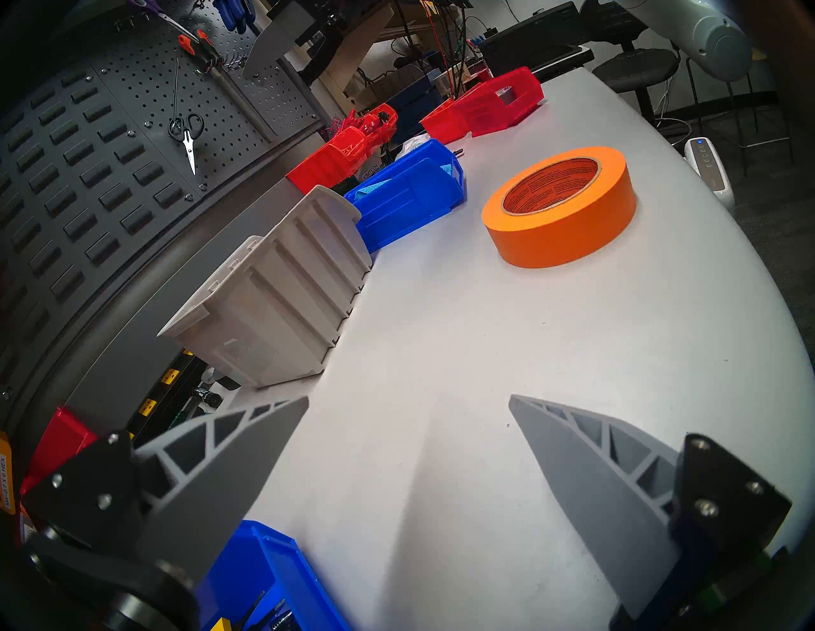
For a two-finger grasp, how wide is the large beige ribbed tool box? 23.4 centimeters.
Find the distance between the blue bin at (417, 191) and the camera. 39.2 centimeters.
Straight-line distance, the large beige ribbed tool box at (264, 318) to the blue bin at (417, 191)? 25.0 centimeters.
